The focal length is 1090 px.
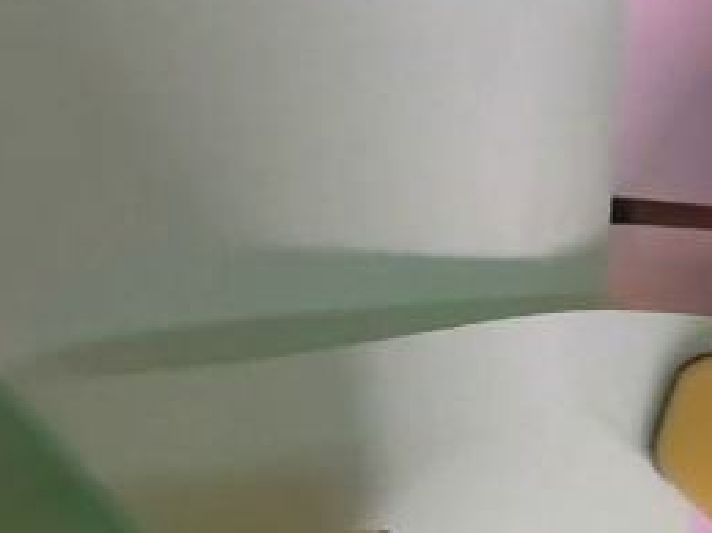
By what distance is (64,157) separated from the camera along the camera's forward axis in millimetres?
90

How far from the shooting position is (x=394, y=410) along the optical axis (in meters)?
0.115

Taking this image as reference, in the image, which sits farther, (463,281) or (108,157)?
(463,281)

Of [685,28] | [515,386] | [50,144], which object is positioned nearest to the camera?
[50,144]

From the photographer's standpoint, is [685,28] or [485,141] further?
[685,28]

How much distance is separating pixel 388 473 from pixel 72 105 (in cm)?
5.1

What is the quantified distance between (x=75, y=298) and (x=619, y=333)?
68mm

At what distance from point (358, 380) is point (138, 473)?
25 millimetres

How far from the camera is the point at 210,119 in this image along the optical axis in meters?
0.100

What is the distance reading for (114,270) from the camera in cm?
9.4

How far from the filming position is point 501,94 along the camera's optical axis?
0.130 metres

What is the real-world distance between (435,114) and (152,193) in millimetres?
38

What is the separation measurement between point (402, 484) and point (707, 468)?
39mm

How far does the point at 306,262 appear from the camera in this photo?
0.110 metres

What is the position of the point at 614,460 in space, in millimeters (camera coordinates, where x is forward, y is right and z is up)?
(139, 33, -25)

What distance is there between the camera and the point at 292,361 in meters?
0.106

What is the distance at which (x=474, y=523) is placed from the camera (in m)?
0.126

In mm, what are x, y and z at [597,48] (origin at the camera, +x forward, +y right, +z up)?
(144, 33, 30)

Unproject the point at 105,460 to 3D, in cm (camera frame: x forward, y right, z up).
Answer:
(9.4, -2.1, -1.6)

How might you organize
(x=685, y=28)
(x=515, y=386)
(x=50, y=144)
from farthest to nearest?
1. (x=685, y=28)
2. (x=515, y=386)
3. (x=50, y=144)

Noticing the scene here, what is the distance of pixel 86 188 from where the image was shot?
91 millimetres

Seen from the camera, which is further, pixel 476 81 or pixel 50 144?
pixel 476 81

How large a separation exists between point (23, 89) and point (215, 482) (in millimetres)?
39
